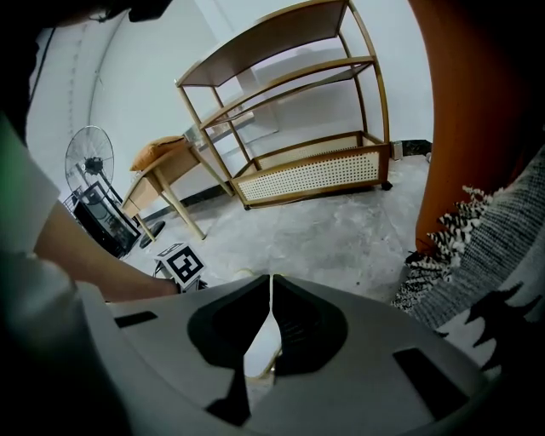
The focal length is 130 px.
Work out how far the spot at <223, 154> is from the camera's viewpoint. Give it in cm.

79.8

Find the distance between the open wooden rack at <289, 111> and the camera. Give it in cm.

55.8

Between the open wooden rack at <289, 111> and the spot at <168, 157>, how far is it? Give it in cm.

63.5

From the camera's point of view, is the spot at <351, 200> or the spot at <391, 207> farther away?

spot at <351, 200>

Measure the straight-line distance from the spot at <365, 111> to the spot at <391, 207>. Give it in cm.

50.4

